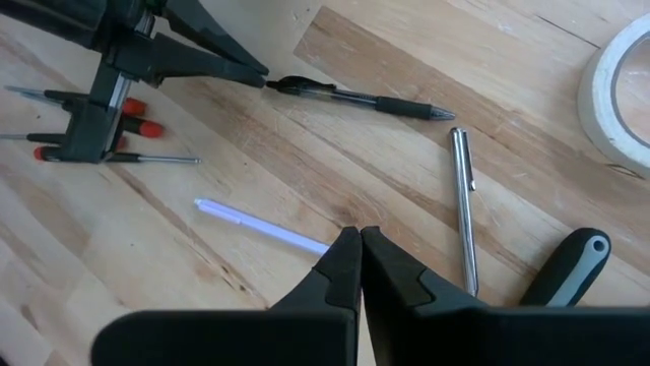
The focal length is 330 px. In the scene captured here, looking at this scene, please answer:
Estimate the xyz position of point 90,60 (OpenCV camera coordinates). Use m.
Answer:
(-0.226, -0.116, 0.306)

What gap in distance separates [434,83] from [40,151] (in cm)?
35.4

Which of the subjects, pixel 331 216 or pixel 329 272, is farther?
pixel 331 216

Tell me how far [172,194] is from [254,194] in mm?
78

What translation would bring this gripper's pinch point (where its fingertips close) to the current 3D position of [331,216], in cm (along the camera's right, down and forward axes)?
(-1.0, 0.6, 14.2)

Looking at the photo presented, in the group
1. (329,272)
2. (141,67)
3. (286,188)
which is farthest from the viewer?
(286,188)

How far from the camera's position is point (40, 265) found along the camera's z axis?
319 mm

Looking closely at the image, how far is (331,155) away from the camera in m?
0.25

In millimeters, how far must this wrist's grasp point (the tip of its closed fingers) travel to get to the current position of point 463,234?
143

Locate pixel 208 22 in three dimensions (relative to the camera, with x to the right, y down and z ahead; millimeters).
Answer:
(-78, -102, 207)

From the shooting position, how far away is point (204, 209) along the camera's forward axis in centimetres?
26.5

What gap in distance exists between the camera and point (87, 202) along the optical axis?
1.003 feet

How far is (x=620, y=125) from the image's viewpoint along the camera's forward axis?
0.19 m

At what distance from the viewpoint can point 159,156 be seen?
28.7 cm

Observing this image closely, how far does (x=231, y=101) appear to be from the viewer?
0.891 ft

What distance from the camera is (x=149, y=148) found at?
0.951 ft

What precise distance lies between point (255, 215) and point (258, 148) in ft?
0.17

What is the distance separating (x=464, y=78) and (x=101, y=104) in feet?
0.77

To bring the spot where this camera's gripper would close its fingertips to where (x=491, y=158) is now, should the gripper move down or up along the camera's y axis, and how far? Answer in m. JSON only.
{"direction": "up", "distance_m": 0.036}

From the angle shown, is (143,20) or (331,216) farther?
(331,216)

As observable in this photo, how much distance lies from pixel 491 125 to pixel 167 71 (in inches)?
8.40

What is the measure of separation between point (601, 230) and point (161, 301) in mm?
339

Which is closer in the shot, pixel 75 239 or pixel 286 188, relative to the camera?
pixel 286 188

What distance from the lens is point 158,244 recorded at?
0.29 m

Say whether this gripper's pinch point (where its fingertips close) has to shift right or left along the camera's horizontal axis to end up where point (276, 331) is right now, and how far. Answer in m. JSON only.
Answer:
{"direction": "left", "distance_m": 0.016}

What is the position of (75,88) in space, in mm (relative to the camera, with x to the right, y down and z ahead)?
(-244, -90, 310)

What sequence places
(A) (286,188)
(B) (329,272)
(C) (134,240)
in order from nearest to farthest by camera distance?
1. (B) (329,272)
2. (A) (286,188)
3. (C) (134,240)
